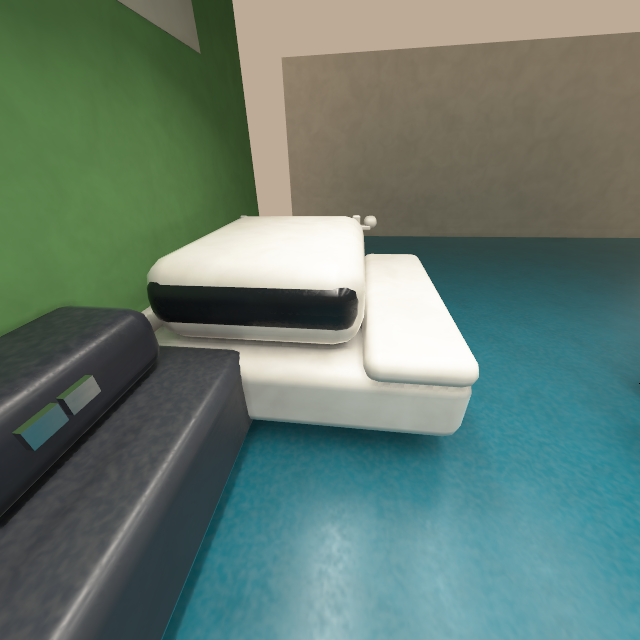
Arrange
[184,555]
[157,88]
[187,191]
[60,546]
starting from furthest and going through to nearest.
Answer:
1. [187,191]
2. [157,88]
3. [184,555]
4. [60,546]

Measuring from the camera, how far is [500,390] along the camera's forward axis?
2.817 meters

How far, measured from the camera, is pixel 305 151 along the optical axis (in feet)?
24.700

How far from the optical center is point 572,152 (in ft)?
22.386

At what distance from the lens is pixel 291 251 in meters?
2.051

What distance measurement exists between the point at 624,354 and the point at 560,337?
1.958ft

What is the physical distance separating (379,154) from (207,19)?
5098 millimetres

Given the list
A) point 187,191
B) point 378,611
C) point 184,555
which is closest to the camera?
point 184,555

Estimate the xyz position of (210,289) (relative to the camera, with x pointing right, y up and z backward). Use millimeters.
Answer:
(-738, 206, -1884)

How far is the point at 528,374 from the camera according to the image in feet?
9.878

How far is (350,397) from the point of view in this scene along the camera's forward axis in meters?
1.939

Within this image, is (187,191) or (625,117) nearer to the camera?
(187,191)

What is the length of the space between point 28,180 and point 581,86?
32.279 feet

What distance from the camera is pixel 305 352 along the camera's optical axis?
2.079m

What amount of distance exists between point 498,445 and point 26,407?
2.967 meters

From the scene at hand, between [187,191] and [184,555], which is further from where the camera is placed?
[187,191]

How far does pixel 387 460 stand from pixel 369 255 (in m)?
2.453

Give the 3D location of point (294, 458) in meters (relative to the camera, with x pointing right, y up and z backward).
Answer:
(-0.203, -1.105, -2.230)

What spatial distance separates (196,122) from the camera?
3099 millimetres

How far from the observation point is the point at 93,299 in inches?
77.58

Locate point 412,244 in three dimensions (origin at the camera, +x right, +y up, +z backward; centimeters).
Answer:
(248.7, 203.0, -751.5)

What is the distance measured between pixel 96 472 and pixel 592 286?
6990 mm

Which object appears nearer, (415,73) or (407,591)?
(407,591)
